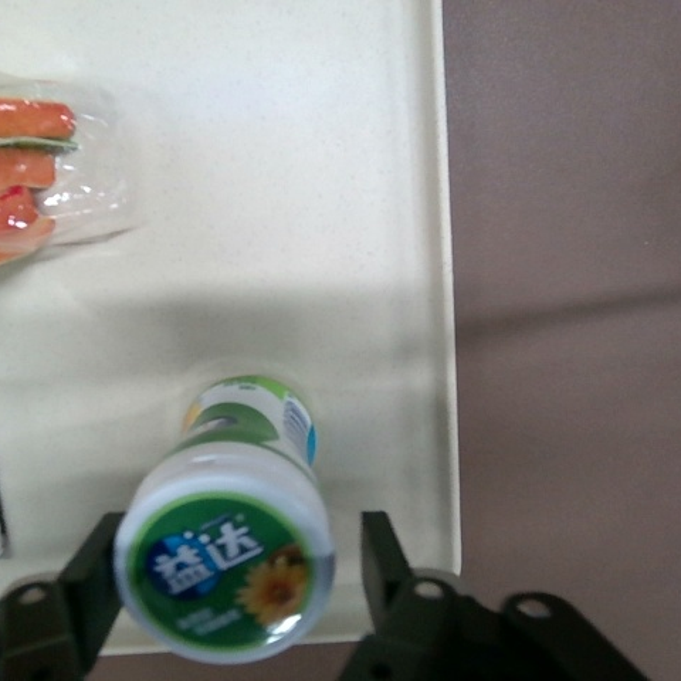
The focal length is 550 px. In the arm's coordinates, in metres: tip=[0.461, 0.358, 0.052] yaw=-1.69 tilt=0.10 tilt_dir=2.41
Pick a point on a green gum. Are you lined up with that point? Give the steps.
Green gum: pixel (227, 571)
Where the gripper would land: (249, 528)
Offset right in the image ≈ -0.002 m
Offset up in the image ≈ 0.005 m, ignoring height (the point only appears below the landing spot because of the viewpoint)
Image right, in the arm's axes = (cos(yaw), sin(yaw)) = (cos(-1.69), sin(-1.69)) = (-0.119, -0.993)
Image up, in the arm's axes = (-sin(yaw), cos(yaw)) = (0.993, -0.119)
Move = offset right * image right + offset up * image up = -0.002 * (-0.119, -0.993) + 0.005 * (0.993, -0.119) = (0.005, 0.001) m
New position = tip + move = (0.461, 0.358) + (0.005, 0.001) = (0.466, 0.359) m
Distance to move = sqrt(0.005^2 + 0.001^2) = 0.005 m
Lined up (within 0.02 m)? 0.005 < 0.02, so yes
